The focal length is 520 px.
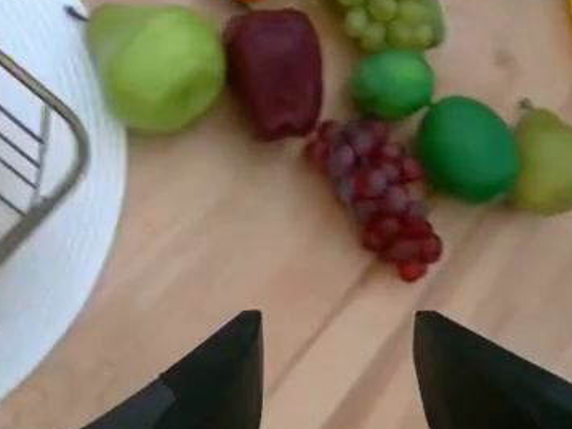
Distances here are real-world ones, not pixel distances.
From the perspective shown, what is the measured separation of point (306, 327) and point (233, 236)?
8.0cm

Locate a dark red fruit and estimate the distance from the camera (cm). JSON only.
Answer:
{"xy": [276, 69], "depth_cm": 31.6}

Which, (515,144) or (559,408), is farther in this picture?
(515,144)

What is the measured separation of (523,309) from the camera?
42.7 cm

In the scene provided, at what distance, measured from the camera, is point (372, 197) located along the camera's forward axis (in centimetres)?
34.7

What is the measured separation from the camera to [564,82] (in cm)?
49.4

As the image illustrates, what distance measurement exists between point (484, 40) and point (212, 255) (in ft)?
1.03

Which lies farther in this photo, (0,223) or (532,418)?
(0,223)

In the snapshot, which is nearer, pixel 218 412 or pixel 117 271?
pixel 218 412

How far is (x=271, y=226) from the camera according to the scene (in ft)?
1.17

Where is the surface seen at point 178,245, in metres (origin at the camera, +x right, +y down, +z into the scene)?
(-0.068, 0.020, 0.331)

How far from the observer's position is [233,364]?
0.249ft

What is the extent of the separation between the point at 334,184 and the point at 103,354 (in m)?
0.19

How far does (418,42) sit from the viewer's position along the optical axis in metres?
0.39

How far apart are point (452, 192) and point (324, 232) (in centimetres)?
9.8

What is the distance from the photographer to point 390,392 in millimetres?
367

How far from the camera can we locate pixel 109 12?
30.5cm

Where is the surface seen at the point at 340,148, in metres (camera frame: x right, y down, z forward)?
(0.036, -0.044, 0.350)
